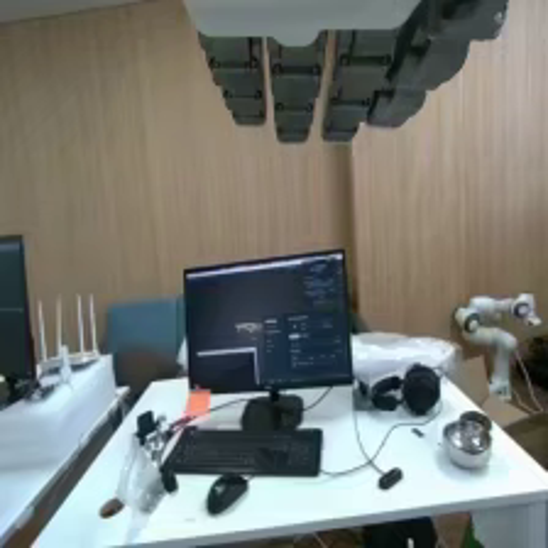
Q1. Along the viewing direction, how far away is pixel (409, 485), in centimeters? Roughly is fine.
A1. Approx. 80 cm.

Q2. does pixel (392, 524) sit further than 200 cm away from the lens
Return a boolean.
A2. False

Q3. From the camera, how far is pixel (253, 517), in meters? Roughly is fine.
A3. Approx. 0.76 m.

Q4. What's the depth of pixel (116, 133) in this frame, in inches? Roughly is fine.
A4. Approx. 108 in.

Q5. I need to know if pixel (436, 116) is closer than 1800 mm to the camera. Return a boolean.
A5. False

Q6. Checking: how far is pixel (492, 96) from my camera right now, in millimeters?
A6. Approx. 2653 mm.

